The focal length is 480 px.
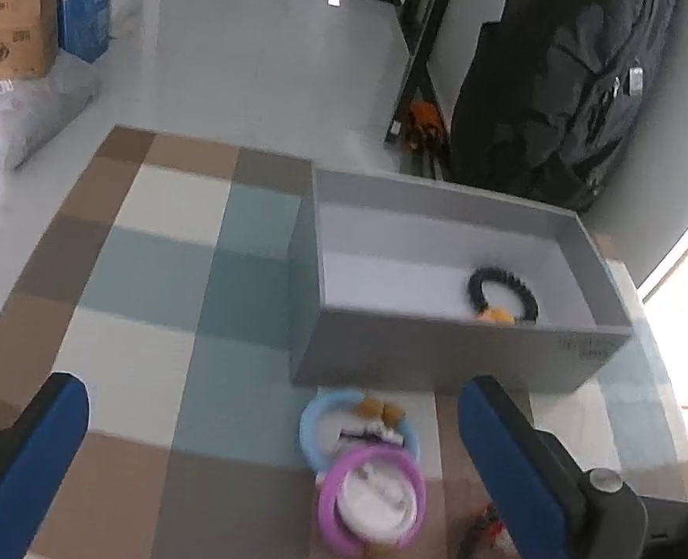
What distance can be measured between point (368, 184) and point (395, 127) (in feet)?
3.114

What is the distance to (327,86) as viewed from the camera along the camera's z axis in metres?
1.347

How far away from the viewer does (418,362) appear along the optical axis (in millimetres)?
220

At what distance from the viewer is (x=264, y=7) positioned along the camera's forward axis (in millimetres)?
1715

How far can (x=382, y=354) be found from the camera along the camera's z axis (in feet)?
0.698

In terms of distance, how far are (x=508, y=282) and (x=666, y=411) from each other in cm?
15.8

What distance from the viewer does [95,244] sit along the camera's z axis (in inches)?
9.64

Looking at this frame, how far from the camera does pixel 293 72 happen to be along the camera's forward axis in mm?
1355

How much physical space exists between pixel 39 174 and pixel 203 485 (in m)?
0.888

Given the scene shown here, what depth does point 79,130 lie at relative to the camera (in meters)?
0.932

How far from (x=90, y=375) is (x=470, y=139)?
0.560 m

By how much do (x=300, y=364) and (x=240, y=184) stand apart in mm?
151

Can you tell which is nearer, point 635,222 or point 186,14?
point 635,222

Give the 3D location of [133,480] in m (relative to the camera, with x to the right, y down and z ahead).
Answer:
(-0.084, 0.085, 0.173)

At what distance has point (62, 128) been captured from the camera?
0.912m

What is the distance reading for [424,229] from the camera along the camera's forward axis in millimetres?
287

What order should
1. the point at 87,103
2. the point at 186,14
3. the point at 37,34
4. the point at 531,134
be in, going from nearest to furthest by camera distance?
the point at 531,134 < the point at 37,34 < the point at 87,103 < the point at 186,14

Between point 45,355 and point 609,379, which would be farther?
point 609,379

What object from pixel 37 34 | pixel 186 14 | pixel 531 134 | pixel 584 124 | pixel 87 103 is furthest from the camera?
pixel 186 14

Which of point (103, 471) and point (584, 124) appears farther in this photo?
point (584, 124)

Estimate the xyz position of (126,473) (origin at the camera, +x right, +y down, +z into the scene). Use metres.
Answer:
(-0.087, 0.082, 0.174)

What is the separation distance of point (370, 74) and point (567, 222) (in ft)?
4.408

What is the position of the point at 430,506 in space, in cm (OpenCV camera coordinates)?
(4.3, 10.5, 20.5)
